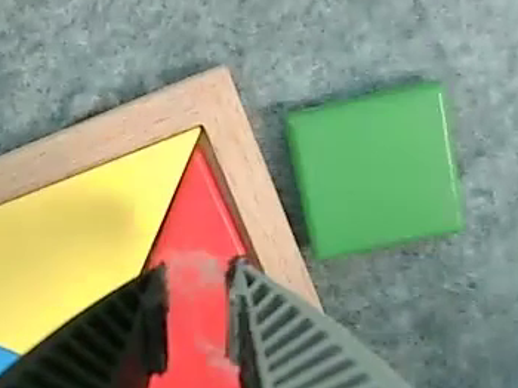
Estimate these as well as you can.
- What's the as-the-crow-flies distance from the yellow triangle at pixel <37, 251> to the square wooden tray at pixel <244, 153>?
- 54 millimetres
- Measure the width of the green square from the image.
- 36 millimetres
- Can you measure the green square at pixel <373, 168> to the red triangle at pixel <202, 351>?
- 60 millimetres
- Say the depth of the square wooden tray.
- 153 millimetres
